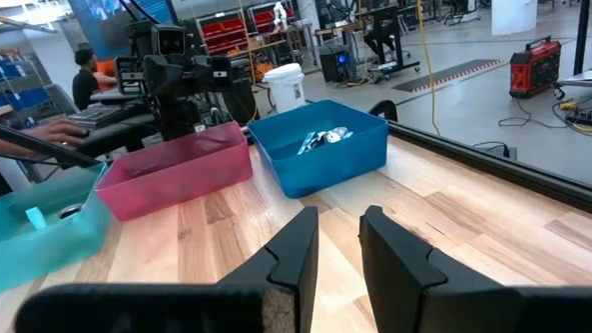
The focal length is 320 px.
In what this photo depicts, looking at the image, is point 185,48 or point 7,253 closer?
point 7,253

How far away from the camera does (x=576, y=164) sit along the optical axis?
1.740 m

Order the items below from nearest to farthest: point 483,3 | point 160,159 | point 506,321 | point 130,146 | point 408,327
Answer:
point 506,321 → point 408,327 → point 160,159 → point 130,146 → point 483,3

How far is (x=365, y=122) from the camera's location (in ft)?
1.752

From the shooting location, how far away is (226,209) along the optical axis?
0.476 m

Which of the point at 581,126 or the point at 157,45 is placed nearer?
the point at 157,45

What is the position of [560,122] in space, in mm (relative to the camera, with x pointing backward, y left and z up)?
(-2182, -1850, 308)

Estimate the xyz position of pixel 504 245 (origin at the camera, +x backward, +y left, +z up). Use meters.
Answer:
(-0.286, -0.190, -0.072)

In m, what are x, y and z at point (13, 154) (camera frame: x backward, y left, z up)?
(-0.656, 0.561, 0.024)

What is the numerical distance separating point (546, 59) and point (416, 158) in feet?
9.504

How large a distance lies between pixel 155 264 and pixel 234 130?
1.100 ft

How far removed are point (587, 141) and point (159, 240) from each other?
2487 mm

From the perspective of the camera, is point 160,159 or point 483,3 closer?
point 160,159

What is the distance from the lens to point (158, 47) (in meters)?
0.528

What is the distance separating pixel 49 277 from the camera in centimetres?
43.3

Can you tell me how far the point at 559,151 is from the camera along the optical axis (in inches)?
74.16

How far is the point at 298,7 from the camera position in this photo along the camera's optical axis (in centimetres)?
406.2

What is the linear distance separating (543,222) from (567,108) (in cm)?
266.8

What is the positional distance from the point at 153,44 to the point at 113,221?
29.4cm

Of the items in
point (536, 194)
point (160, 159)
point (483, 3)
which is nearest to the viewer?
point (536, 194)

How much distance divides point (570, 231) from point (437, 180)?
5.80 inches

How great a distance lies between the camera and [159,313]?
0.117 ft

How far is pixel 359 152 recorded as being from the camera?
1.500 ft
